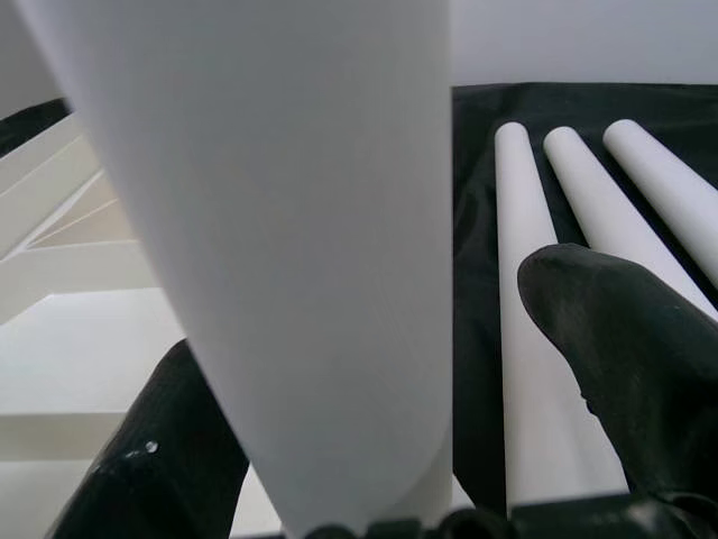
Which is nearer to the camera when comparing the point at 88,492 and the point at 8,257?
the point at 88,492

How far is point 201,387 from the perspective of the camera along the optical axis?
71 mm

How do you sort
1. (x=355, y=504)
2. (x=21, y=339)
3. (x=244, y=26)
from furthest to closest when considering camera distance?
(x=21, y=339)
(x=355, y=504)
(x=244, y=26)

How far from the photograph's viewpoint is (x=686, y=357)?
0.061 meters

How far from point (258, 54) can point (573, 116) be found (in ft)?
1.597

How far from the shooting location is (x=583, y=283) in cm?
8.0

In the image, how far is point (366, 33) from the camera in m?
0.042

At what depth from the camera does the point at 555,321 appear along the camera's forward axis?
8.4 centimetres

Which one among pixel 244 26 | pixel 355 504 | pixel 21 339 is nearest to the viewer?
pixel 244 26

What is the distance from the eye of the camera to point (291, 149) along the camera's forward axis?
4.4cm

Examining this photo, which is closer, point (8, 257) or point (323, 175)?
point (323, 175)

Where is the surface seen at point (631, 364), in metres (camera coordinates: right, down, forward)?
(0.039, 0.015, 0.066)

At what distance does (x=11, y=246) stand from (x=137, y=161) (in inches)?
10.95

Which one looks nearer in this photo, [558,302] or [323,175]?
[323,175]

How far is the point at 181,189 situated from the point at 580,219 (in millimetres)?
300

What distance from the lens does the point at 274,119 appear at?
0.140 ft

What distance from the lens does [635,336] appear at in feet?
0.220

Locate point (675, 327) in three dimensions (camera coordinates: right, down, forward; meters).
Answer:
(0.045, 0.009, 0.064)

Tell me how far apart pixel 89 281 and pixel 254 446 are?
23.4cm

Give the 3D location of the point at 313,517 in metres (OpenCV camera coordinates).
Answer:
(-0.007, 0.040, 0.072)

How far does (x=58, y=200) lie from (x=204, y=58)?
332 mm

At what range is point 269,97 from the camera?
4.2 cm

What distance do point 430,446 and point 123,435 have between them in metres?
0.047
